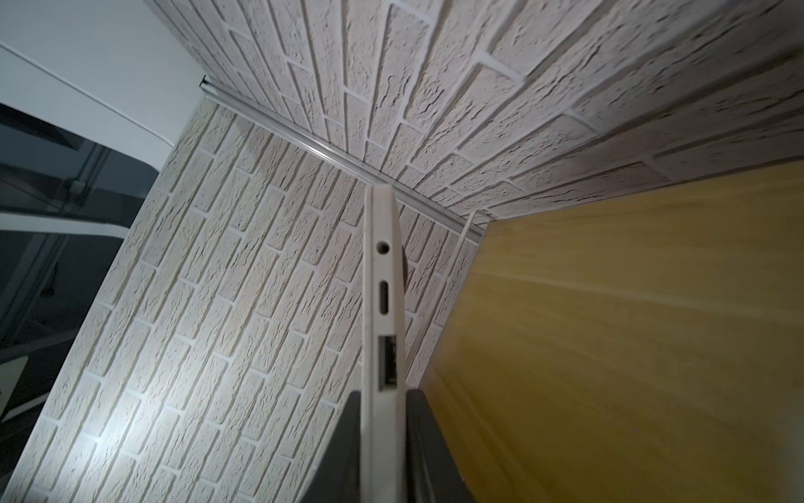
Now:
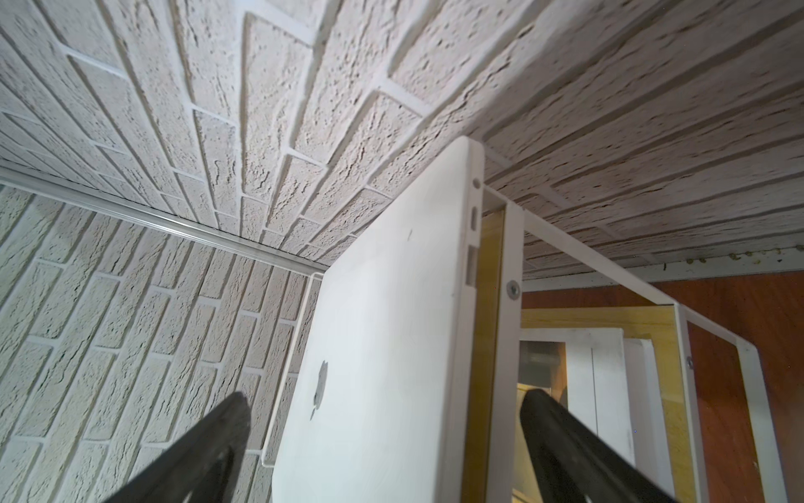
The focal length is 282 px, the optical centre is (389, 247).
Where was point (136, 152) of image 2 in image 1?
[318, 69]
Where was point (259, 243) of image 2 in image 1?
[396, 180]
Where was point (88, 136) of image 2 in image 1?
[284, 51]
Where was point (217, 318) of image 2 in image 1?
[352, 244]
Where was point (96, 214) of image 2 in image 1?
[273, 135]
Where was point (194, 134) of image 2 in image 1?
[379, 40]
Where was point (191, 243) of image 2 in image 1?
[338, 171]
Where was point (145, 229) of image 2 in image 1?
[305, 153]
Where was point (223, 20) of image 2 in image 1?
out of view
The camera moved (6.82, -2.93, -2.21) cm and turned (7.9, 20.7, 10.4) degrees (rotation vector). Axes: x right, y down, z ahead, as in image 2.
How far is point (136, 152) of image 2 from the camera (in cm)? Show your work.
Same point in image 1: (318, 69)
Lens distortion: small, but non-square pixels can throw off triangulation
Depth ≈ 38.9 cm
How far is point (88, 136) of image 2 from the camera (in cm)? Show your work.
Same point in image 1: (284, 51)
Lens distortion: small, but non-square pixels can throw off triangulation
Depth ≈ 37.3 cm
